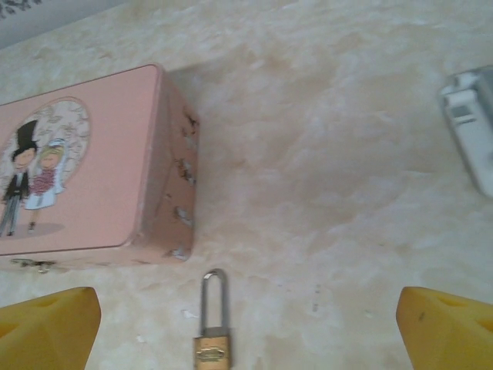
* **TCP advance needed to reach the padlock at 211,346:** 3.8 inches
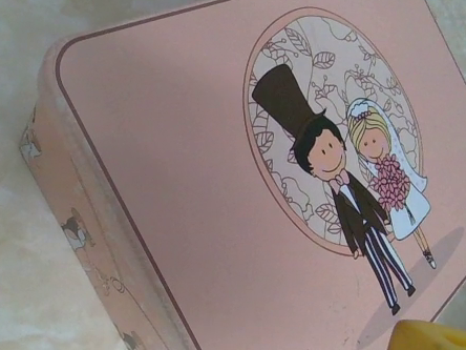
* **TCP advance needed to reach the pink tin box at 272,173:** 3.2 inches
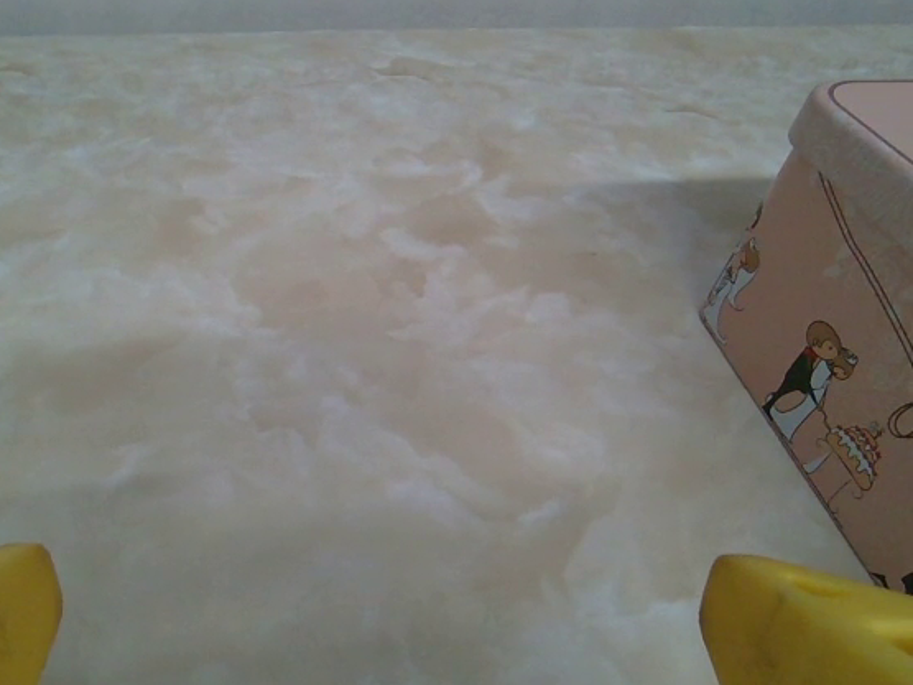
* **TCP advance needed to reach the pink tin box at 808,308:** 4.1 inches
